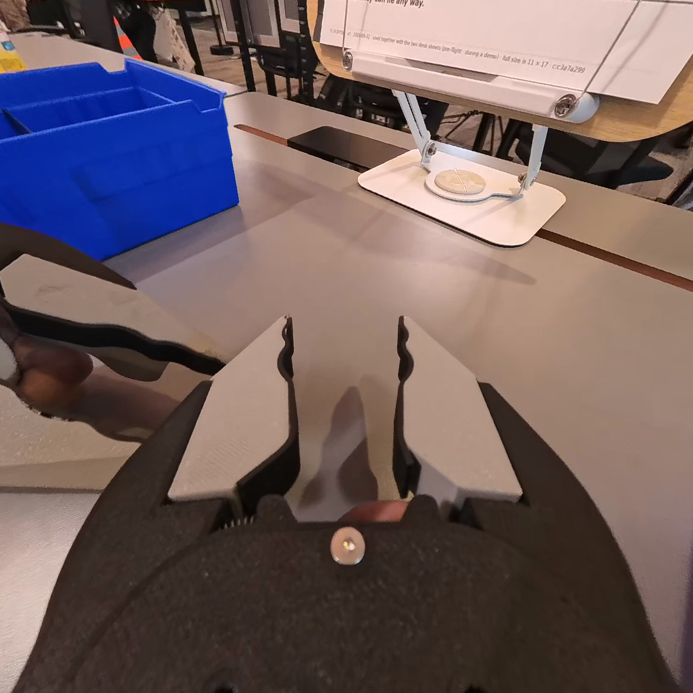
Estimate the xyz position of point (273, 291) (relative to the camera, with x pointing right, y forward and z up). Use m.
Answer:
(-0.064, 0.256, 0.048)

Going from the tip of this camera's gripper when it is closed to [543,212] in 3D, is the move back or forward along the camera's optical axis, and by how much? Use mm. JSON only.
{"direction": "forward", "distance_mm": 184}

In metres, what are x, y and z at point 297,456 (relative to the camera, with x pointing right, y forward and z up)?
(-0.013, 0.079, -0.030)

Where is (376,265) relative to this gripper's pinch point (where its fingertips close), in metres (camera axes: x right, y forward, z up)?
(0.030, 0.127, 0.063)

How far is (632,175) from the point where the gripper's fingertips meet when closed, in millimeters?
1580

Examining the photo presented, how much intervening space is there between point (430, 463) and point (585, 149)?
5.116 feet

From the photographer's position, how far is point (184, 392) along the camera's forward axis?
0.195 metres

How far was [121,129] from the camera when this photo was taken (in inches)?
8.89

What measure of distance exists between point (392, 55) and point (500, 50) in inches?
3.55

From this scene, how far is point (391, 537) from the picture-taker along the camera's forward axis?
0.167 ft

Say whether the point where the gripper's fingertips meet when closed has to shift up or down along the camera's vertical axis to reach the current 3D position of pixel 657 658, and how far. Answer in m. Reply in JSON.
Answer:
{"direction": "down", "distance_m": 0.059}

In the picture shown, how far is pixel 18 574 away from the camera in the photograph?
13.6cm

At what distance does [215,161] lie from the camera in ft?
0.963

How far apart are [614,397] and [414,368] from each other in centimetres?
18.8

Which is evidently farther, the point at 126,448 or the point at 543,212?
the point at 543,212

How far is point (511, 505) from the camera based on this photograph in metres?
0.060

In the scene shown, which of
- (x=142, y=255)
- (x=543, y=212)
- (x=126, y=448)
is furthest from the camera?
(x=543, y=212)

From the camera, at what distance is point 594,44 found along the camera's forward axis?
17.9cm

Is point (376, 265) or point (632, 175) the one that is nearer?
point (376, 265)

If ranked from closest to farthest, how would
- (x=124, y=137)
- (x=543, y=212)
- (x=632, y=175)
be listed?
(x=124, y=137)
(x=543, y=212)
(x=632, y=175)

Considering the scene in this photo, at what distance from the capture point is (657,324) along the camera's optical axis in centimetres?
23.7

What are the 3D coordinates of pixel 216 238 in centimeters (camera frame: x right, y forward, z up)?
(-13.6, 30.4, 11.3)

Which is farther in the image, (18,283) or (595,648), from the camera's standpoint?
(18,283)

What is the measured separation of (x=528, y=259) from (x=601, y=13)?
0.164 metres

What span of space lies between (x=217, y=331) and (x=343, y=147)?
39.4 cm

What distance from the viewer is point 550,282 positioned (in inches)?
10.52

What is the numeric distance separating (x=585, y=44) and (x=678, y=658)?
0.324m
